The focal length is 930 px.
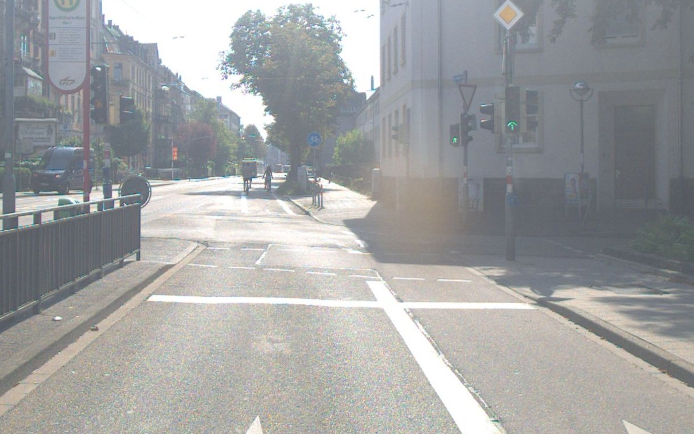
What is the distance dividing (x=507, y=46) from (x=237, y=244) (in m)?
14.2

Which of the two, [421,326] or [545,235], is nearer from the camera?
[421,326]

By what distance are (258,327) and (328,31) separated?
62.1 metres

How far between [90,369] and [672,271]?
9476 millimetres

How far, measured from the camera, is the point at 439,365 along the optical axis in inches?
303

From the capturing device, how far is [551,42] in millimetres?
24428

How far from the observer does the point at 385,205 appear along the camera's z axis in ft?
113

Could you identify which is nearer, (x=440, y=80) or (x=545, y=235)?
(x=545, y=235)

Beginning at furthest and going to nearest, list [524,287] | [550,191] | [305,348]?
[550,191], [524,287], [305,348]

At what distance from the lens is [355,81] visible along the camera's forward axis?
229ft

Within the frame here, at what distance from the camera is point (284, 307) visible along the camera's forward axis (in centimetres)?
1074

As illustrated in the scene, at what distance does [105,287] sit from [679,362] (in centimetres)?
659

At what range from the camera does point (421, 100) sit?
30.3 m

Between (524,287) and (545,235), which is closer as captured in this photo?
(524,287)

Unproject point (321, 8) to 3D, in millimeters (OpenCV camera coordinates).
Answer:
(-1950, -15128, 70117)

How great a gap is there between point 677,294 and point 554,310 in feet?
5.98

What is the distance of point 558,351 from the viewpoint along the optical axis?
8436 mm

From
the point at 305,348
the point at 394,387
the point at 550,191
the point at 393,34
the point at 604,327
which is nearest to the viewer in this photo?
the point at 394,387

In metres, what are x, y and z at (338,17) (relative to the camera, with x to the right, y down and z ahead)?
(-0.64, -14.45, 69.89)

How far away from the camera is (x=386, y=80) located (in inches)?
1554

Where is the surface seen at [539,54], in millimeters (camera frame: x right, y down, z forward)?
(6023, -4855, 29075)

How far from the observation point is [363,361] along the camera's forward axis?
7833mm

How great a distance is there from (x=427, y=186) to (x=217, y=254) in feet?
46.5
